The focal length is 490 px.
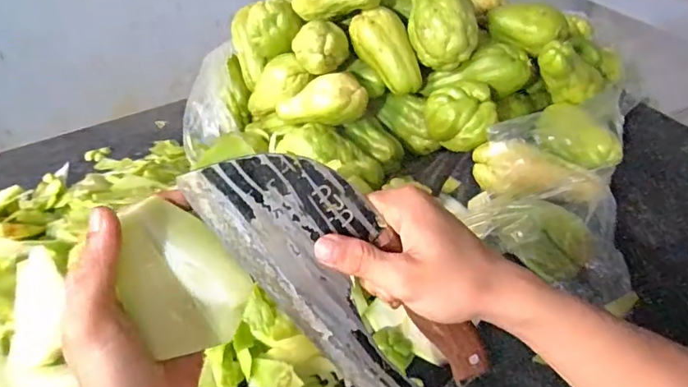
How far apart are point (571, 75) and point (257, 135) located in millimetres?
382

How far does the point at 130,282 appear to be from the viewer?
0.883 ft

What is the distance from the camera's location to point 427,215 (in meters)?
0.294

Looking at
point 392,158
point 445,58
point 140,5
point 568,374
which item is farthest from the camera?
point 140,5

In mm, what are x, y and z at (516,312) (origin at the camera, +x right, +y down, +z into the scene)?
(103, 71, 289)

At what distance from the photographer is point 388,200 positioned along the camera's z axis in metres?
0.303

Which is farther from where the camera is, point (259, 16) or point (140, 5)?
point (140, 5)

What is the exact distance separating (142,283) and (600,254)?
0.379 meters

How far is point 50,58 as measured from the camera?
1.420 m

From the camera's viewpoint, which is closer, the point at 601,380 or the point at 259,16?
the point at 601,380

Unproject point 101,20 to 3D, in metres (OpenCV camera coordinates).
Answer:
(-0.700, -0.505, 1.431)

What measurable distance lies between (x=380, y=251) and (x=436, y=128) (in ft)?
0.875

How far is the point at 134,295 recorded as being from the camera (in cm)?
27.0

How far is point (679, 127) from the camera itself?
571 mm

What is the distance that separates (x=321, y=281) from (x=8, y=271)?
1.114 ft

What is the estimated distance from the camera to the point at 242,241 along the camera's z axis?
0.988 feet

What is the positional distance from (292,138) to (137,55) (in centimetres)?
115.2

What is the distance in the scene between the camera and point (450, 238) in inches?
11.48

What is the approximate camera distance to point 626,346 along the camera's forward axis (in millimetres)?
287

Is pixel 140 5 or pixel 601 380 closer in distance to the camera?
pixel 601 380

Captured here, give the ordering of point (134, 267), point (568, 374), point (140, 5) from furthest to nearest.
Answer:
1. point (140, 5)
2. point (568, 374)
3. point (134, 267)

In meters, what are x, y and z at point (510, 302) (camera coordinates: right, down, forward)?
(0.100, 0.065, 0.288)

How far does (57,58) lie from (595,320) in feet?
5.136
